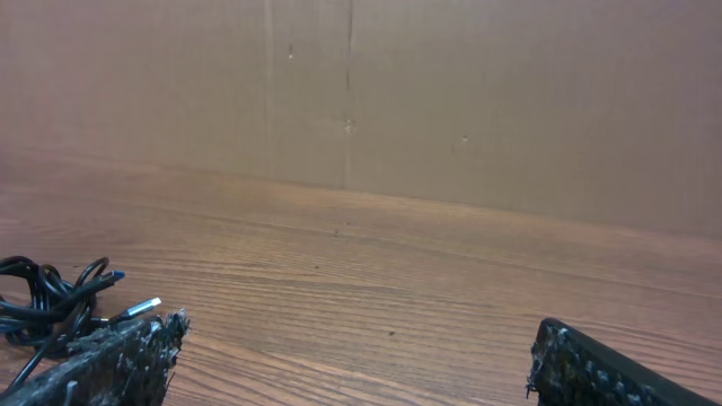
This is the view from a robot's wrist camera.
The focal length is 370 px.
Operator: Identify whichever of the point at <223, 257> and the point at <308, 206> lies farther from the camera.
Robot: The point at <308, 206> is more distant.
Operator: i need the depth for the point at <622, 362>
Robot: I'd estimate 2.7 inches.
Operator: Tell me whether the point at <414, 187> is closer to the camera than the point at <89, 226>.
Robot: No
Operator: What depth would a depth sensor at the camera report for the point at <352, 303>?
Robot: 15.1 inches or so.
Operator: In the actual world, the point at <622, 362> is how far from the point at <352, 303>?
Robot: Roughly 12.9 inches.
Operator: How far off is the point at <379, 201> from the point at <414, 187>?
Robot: Straight line: 2.6 inches.
